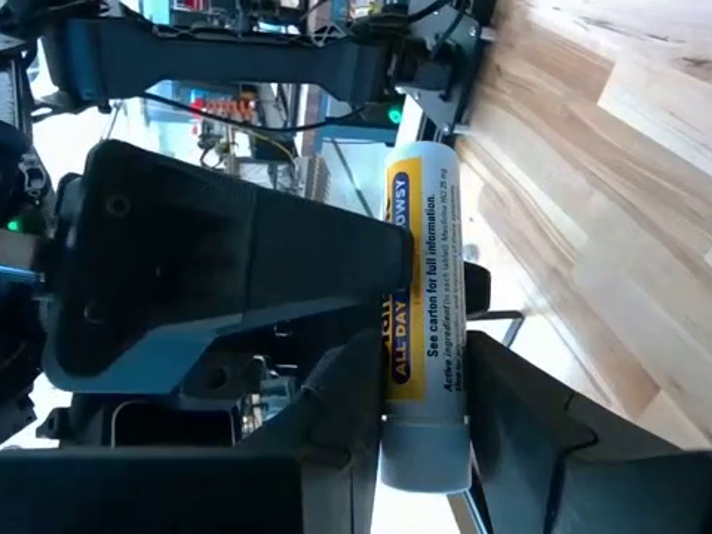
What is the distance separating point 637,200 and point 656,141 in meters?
0.04

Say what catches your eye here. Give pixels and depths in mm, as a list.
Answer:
- white tube [420,297]: 101 mm

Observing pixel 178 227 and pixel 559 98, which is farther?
pixel 559 98

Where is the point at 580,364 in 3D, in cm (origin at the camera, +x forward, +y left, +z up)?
(38.8, -18.8, -8.1)

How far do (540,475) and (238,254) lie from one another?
81 millimetres

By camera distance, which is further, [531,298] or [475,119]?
[475,119]

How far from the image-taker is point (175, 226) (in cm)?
12.0

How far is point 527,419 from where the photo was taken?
6.7cm

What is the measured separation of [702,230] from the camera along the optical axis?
28.2cm

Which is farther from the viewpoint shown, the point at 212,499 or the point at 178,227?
the point at 178,227

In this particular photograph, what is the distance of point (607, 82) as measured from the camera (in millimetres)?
354

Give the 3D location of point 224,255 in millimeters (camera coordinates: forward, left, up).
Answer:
(117, 31, 3)

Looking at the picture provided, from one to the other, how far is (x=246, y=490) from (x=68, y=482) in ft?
0.04

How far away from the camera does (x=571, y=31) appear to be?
390mm

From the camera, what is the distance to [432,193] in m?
0.11

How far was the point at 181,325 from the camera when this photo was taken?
0.390ft

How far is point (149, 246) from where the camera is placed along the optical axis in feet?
0.39

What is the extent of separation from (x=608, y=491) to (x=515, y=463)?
0.03 m
